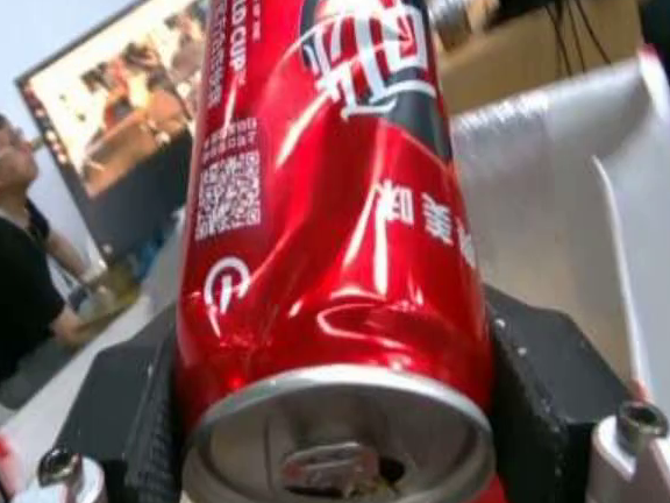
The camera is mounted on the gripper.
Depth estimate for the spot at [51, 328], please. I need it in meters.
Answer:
Estimated at 2.048 meters.
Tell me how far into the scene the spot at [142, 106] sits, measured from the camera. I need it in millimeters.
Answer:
I'd say 1275 millimeters.
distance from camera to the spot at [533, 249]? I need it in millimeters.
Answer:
I'd say 302 millimeters.
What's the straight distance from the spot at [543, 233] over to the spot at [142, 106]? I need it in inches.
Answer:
45.2 inches or so.
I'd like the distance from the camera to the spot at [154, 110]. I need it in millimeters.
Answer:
Somewhere near 1289 millimeters.
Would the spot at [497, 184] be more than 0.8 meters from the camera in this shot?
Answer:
nope
